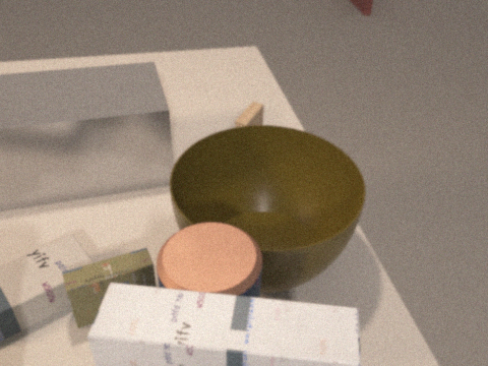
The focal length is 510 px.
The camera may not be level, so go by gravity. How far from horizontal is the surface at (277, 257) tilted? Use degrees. approximately 88°
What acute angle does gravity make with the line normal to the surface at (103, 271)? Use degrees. approximately 0°
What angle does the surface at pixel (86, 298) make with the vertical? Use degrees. approximately 0°
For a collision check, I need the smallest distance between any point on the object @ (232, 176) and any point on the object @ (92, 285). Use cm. approximately 3.0 cm
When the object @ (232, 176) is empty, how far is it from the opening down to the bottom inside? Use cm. approximately 8.5 cm
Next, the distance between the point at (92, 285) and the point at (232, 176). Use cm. approximately 17.7 cm
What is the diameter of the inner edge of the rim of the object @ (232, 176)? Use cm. approximately 16.2 cm
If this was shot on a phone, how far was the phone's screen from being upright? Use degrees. approximately 40°
